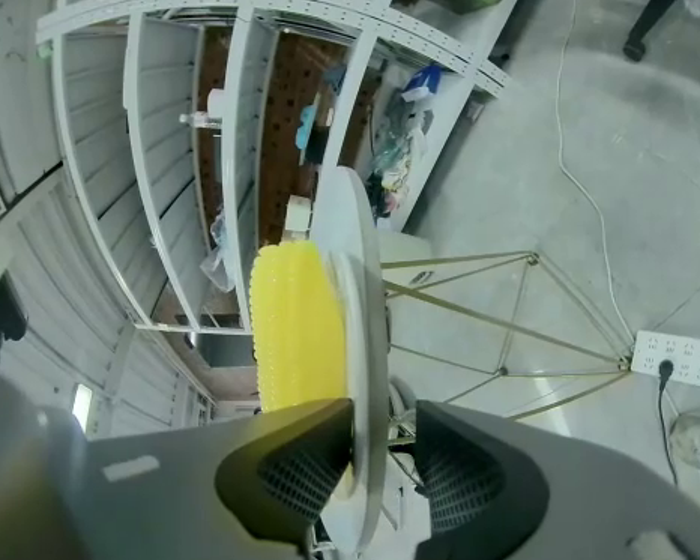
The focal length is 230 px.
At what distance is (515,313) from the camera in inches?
23.40

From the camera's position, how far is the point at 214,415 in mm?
4191

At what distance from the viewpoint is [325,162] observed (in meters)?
0.91

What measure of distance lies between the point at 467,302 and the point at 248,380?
4427 mm

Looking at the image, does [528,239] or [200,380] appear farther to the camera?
[200,380]

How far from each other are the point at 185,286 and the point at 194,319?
0.28 m

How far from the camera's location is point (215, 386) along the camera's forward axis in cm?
412.8

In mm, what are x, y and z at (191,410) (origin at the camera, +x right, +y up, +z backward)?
(-3177, -2469, -3675)

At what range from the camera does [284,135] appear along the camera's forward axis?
1290mm

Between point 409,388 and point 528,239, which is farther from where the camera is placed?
point 409,388

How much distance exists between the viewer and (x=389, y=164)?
3.619ft

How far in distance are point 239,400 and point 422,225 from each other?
223.19 inches

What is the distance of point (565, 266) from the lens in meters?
0.45

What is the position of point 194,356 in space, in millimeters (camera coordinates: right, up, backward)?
(-2469, -1156, -3178)

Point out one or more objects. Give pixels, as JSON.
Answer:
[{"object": "corn", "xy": [296, 325]}, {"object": "plate", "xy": [356, 302]}]

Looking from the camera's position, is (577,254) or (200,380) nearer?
(577,254)

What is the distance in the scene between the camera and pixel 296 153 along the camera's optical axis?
1381 millimetres

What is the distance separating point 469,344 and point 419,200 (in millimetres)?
850
